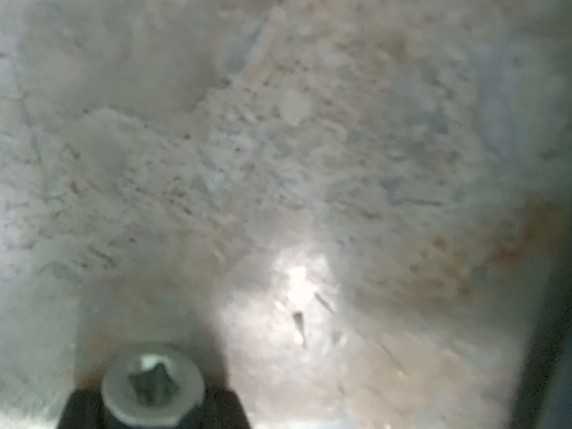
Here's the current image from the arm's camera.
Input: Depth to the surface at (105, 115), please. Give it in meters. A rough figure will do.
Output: Roughly 0.07 m.
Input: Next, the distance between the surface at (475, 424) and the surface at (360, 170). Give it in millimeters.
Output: About 58 mm.
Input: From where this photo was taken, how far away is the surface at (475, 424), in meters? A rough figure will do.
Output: Somewhere near 0.12 m.
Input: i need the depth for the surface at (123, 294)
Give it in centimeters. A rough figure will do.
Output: About 9 cm.
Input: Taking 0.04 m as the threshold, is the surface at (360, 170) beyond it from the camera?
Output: yes
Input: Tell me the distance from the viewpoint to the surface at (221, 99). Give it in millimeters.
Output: Around 77 mm.
